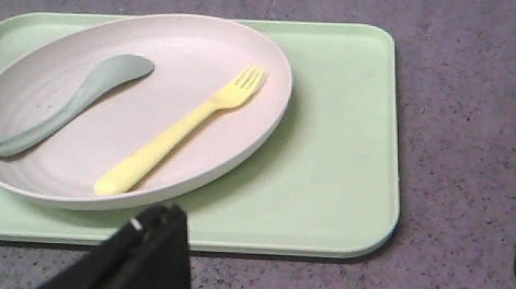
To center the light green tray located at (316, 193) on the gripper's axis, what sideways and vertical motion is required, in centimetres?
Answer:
left: 1.9 / down: 11.7
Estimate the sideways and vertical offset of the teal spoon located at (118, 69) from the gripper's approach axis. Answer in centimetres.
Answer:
left: 18.5 / down: 6.7
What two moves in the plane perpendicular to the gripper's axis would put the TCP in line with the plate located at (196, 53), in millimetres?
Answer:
left: 132 / down: 65
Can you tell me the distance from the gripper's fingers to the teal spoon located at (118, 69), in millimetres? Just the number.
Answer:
378
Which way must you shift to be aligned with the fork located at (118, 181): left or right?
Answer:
left
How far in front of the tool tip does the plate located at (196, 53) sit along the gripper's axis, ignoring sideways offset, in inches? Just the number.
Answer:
14.4
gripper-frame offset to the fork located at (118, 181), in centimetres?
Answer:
left: 15.0 / down: 11.1 / forward: 21.8
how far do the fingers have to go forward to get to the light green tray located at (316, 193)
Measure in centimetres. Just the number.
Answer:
21.3
